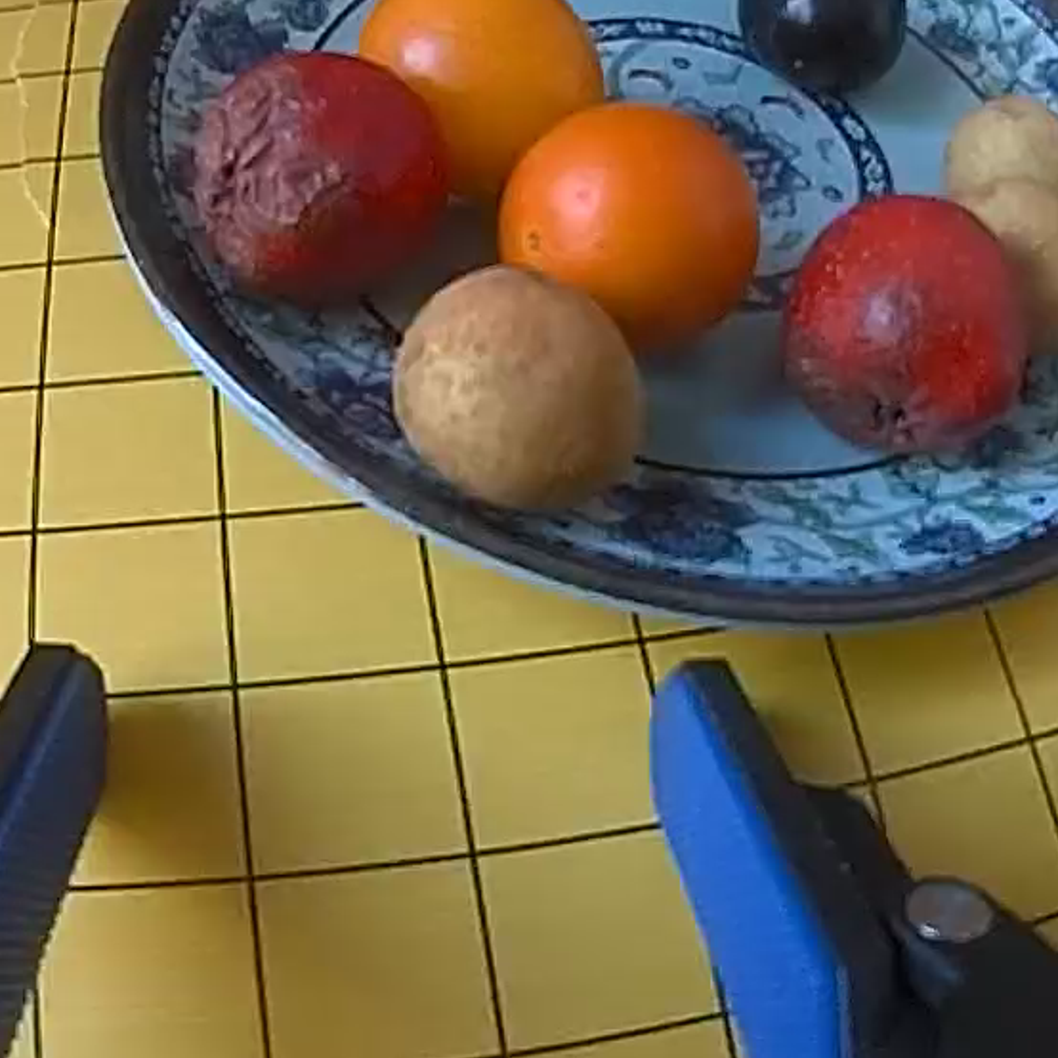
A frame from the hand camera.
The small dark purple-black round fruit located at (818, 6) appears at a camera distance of seventeen centimetres.
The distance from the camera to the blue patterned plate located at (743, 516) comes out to thirteen centimetres.
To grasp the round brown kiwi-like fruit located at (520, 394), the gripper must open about three centimetres.
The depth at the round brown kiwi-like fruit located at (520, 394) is eleven centimetres.
